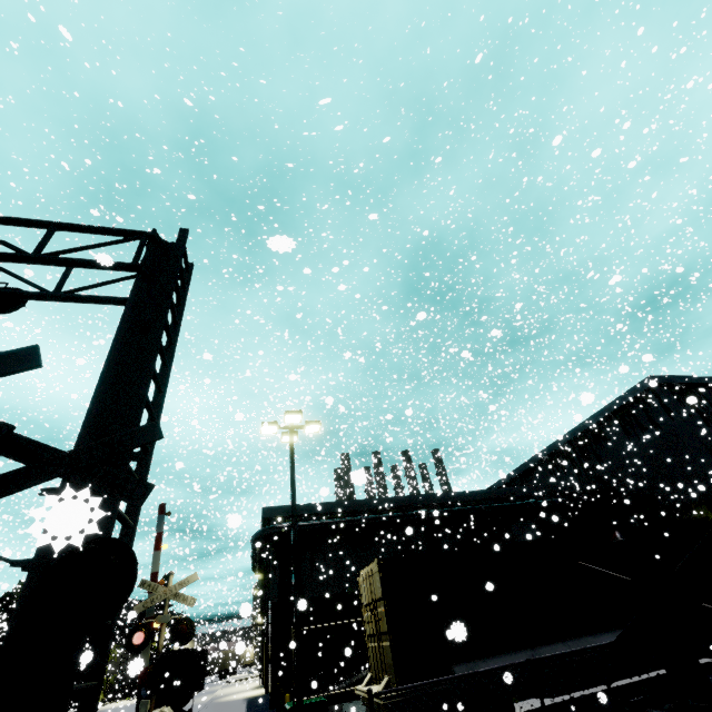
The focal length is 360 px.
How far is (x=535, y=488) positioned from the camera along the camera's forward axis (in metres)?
31.3

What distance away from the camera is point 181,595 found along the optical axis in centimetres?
1195

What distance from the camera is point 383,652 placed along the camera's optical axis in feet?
29.3

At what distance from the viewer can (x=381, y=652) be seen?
9.26m

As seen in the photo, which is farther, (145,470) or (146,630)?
(146,630)

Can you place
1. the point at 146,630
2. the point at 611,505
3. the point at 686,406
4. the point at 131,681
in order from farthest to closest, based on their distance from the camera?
the point at 131,681 → the point at 611,505 → the point at 686,406 → the point at 146,630

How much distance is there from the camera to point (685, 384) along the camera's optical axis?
96.6 feet

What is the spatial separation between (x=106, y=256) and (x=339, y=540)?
26828mm

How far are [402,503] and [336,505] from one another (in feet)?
17.2

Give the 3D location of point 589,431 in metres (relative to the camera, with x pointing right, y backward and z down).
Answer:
(22.81, -34.84, 7.35)

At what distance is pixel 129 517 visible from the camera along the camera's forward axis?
430cm

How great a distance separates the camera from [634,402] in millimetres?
30859

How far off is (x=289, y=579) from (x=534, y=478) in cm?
3139

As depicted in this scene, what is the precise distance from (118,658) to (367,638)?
6700 cm

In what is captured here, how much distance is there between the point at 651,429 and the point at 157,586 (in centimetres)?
3595

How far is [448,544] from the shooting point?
27406 millimetres

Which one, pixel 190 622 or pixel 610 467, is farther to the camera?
pixel 610 467

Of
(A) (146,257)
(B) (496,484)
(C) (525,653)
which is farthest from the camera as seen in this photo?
(B) (496,484)

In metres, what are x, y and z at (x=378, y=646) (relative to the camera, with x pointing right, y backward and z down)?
(0.59, -9.27, 7.58)

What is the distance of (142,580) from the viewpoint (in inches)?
472

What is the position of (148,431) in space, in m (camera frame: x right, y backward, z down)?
(-2.34, -4.02, 0.85)

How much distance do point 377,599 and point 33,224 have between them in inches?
441

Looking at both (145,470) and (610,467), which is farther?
(610,467)
